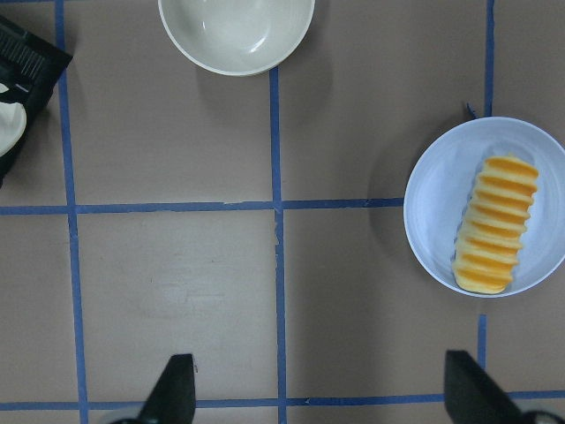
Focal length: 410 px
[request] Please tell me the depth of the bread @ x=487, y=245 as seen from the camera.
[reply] I'd say 43.7 cm.
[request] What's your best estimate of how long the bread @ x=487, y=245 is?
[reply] Around 15.1 cm, longest side.
